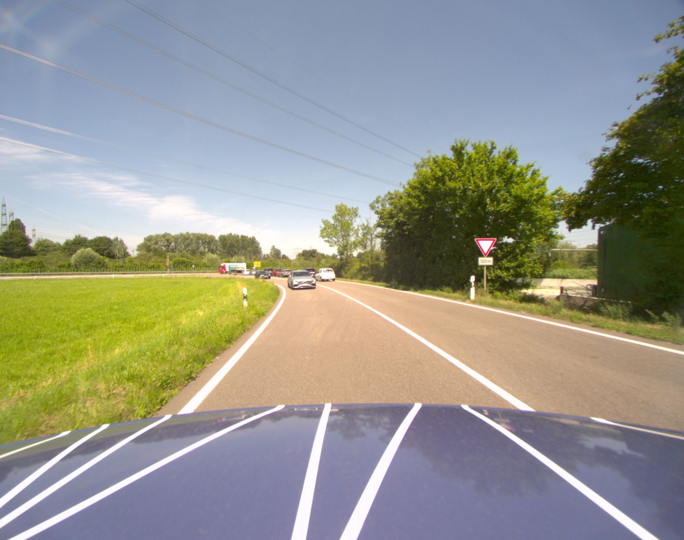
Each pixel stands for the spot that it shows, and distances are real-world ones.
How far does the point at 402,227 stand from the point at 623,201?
515 inches

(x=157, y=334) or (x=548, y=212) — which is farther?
(x=548, y=212)

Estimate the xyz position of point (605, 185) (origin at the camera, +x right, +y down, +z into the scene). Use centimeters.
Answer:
(732, -236, 781)

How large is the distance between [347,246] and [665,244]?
1138 inches

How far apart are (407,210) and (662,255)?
43.3ft

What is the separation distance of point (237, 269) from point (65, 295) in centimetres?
5413

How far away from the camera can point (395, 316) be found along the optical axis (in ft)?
29.3

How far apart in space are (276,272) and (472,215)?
4528cm

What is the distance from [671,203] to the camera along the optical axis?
651cm

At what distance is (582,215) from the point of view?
8706mm

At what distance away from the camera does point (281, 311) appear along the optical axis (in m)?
10.6

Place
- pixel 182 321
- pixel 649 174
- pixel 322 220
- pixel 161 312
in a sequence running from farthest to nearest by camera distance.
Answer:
pixel 322 220 → pixel 161 312 → pixel 182 321 → pixel 649 174

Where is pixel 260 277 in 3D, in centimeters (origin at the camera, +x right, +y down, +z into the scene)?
(-1154, 99, 3707)

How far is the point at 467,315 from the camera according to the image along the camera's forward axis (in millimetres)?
8783

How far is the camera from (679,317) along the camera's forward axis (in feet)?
20.8

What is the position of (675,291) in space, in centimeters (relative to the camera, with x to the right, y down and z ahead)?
(748, 49, 639)

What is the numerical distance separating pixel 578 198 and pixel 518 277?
3996 mm

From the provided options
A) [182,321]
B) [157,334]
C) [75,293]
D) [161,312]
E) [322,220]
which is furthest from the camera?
[322,220]

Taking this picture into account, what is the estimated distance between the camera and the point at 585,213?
871 cm

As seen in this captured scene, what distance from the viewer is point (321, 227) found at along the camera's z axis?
128 feet

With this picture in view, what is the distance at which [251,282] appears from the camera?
3517cm

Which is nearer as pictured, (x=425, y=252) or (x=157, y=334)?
(x=157, y=334)

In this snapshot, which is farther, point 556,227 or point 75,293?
point 75,293
